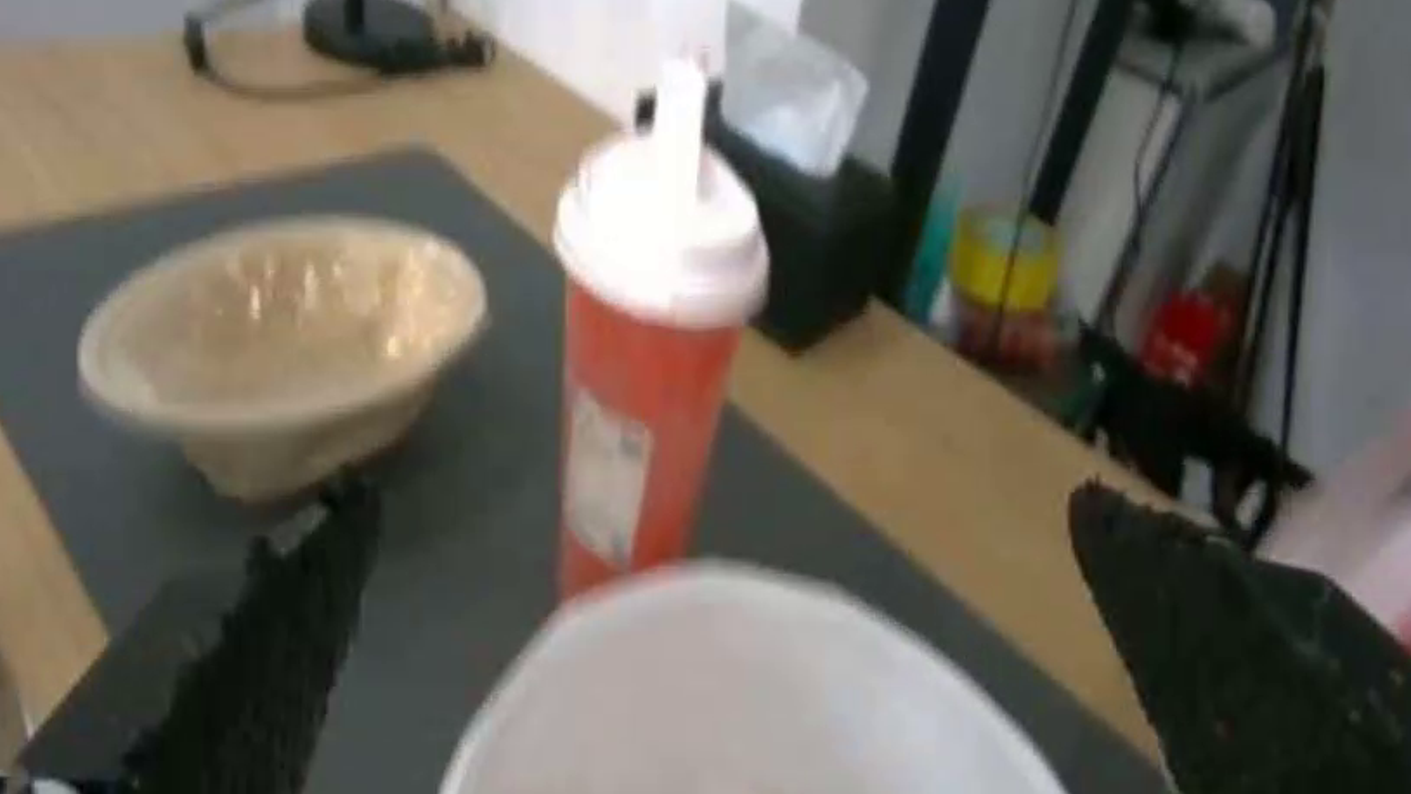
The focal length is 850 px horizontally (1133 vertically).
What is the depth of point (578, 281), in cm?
32.6
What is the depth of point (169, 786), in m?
0.076
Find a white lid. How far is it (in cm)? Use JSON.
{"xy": [656, 222], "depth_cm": 32.8}
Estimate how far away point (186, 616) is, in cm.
8.7
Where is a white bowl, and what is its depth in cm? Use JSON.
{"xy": [279, 347], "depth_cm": 50.6}
